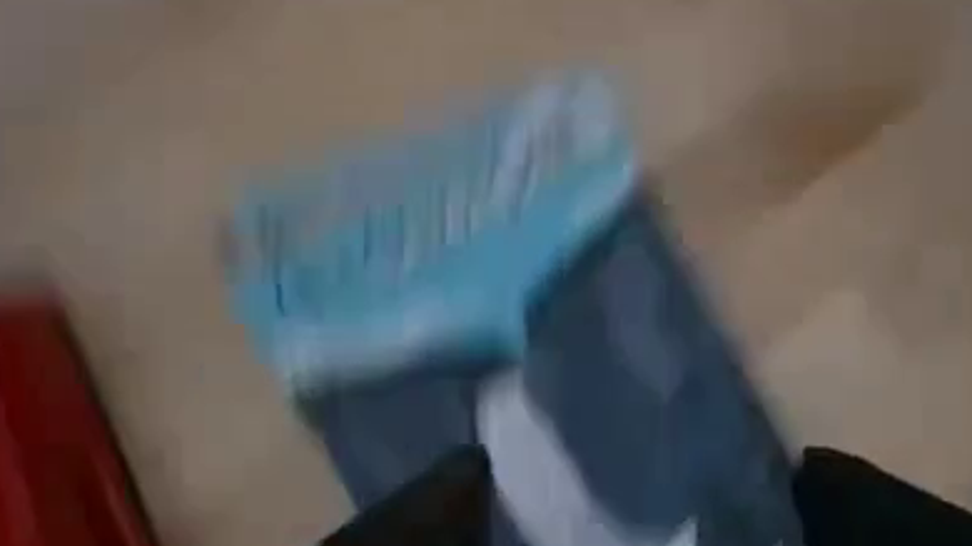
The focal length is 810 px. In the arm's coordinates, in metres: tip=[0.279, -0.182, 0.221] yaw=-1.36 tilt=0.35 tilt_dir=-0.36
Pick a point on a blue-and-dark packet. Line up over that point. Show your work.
Blue-and-dark packet: at (542, 407)
Where the gripper would land: (492, 362)
Offset right in the picture ≈ 0.018 m
Offset up in the picture ≈ -0.017 m
Picture right, in the arm's axes = (cos(yaw), sin(yaw)) = (cos(-1.36), sin(-1.36)) = (0.209, -0.978)
Picture up, in the arm's axes = (-sin(yaw), cos(yaw)) = (0.978, 0.209)
Move = offset right × picture right + offset up × picture up = 0.018 × (0.209, -0.978) + (-0.017) × (0.978, 0.209) = (-0.013, -0.021) m
Target = tip + move = (0.279, -0.182) + (-0.013, -0.021) = (0.266, -0.203) m
Length of the move = √((-0.013)² + (-0.021)²) = 0.025 m
Lined up before moving (within 0.02 m)? 0.025 ≥ 0.02, so no
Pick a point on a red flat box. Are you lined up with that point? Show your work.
Red flat box: at (3, 472)
Where the gripper would land: (492, 362)
Offset right in the picture ≈ -0.165 m
Offset up in the picture ≈ -0.031 m
Picture right, in the arm's axes = (cos(yaw), sin(yaw)) = (cos(-1.36), sin(-1.36)) = (0.209, -0.978)
Picture up, in the arm's axes = (-sin(yaw), cos(yaw)) = (0.978, 0.209)
Move = offset right × picture right + offset up × picture up = -0.165 × (0.209, -0.978) + (-0.031) × (0.978, 0.209) = (-0.065, 0.155) m
Target = tip + move = (0.279, -0.182) + (-0.065, 0.155) = (0.214, -0.027) m
Length of the move = √((-0.065)² + 0.155²) = 0.168 m
Lined up (within 0.02 m)? 0.168 ≥ 0.02, so no
